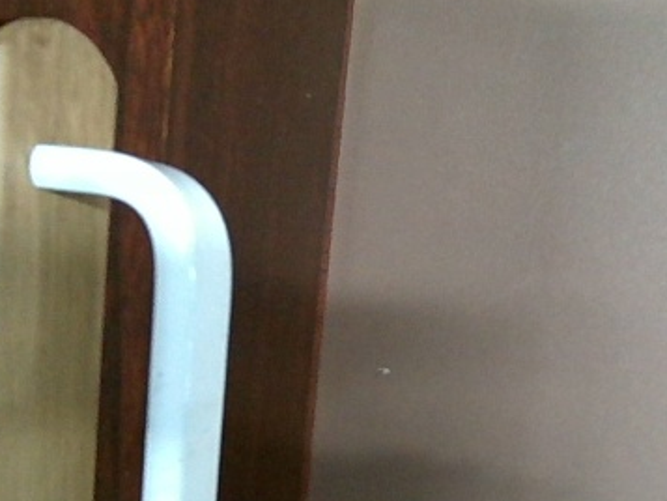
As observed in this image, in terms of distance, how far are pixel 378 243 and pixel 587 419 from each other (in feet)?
0.328

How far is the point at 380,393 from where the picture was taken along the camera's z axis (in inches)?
10.72

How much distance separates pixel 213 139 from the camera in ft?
0.604

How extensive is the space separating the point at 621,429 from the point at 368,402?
9.4 cm

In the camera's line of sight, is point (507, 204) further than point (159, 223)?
Yes

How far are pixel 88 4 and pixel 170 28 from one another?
0.022 metres

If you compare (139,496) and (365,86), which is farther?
(365,86)

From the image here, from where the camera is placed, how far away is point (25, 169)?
0.132m

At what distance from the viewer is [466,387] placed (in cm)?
26.0

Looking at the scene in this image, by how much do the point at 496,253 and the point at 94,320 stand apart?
15.3 cm

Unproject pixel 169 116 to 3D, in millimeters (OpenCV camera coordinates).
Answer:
(-34, -28, 165)

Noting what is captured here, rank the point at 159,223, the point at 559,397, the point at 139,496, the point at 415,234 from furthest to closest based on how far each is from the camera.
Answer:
the point at 415,234 > the point at 559,397 > the point at 139,496 > the point at 159,223

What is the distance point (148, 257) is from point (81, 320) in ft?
0.058

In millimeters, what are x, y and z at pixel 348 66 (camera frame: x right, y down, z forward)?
(7, -68, 280)

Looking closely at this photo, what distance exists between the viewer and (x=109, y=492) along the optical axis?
0.150m

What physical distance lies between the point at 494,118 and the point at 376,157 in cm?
4.6

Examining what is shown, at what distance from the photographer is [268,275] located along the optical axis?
225mm

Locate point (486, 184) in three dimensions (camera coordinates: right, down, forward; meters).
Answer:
(0.055, -0.024, 0.259)

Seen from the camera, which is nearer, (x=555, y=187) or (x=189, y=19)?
(x=189, y=19)

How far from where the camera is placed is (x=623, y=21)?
9.53 inches

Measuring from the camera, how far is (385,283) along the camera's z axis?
27.2 centimetres

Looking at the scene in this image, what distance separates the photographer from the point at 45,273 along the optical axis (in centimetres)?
13.6

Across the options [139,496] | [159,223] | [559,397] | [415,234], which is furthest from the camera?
[415,234]
